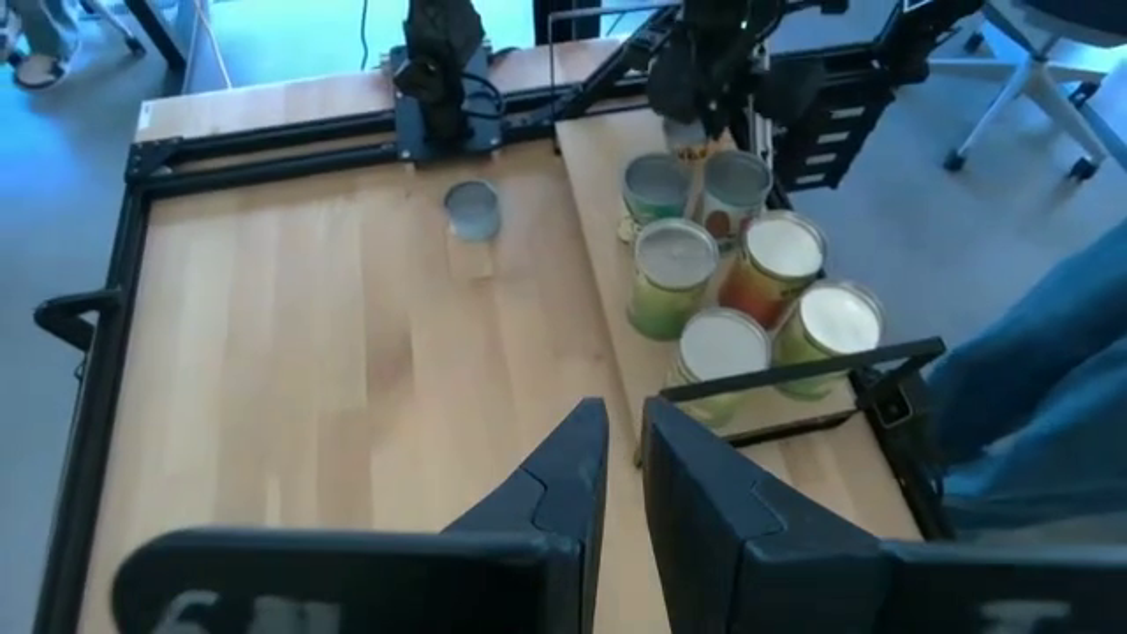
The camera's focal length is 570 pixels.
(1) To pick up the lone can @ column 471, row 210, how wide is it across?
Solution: 5.9cm
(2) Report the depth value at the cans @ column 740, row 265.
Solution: 49.1cm
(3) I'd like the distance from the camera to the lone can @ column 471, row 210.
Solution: 63.4cm
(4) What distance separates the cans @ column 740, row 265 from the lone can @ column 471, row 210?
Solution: 30.3cm
